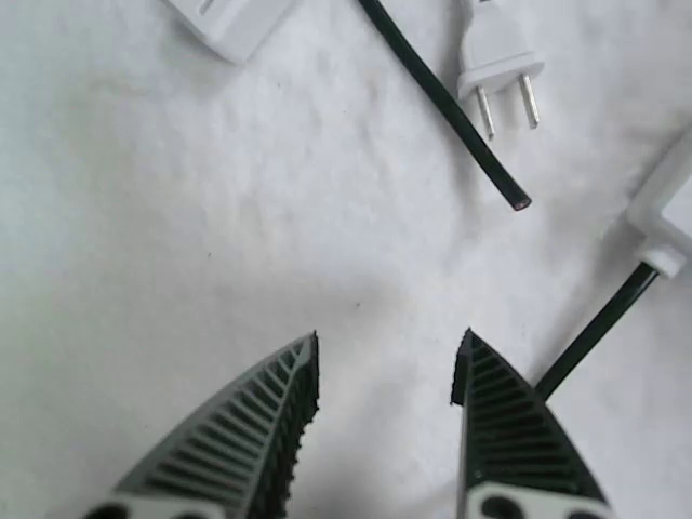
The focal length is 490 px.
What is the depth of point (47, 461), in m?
0.18
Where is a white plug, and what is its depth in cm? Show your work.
Location: (495, 56)
Edge pixels: (462, 68), (540, 72)
Span in pixels = sqrt((540 - 462)^2 + (72 - 68)^2) = 78 px
Physical span: about 2.1 cm
Depth = focal length * physical span / span in pixels = 490 * 2.1 / 78 = 13.2 cm
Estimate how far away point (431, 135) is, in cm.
14.6
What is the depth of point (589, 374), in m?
0.14
